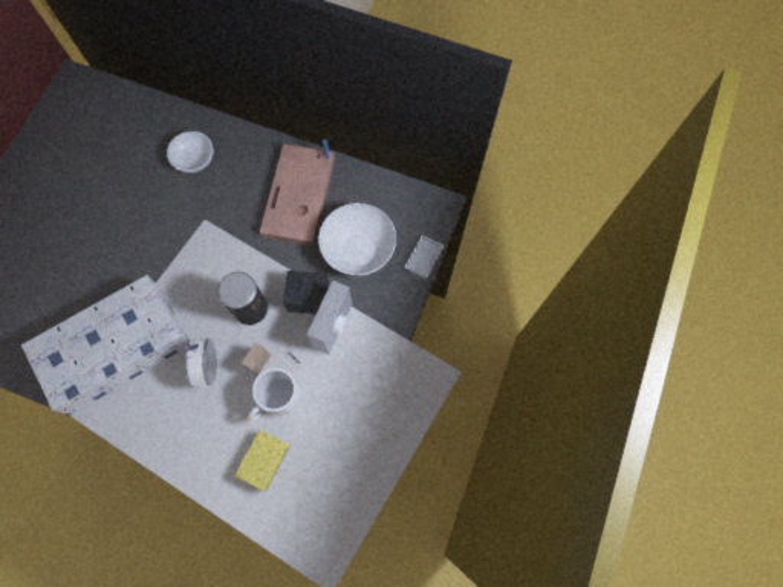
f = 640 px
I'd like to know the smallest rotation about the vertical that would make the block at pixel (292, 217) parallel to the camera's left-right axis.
about 80 degrees

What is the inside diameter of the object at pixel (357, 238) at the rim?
about 6 in

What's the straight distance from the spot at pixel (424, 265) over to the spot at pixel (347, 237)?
about 6 in

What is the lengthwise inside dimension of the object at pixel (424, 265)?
about 3 in

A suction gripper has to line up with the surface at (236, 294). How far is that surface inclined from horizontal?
about 0 degrees

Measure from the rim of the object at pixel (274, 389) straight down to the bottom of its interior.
about 3 in

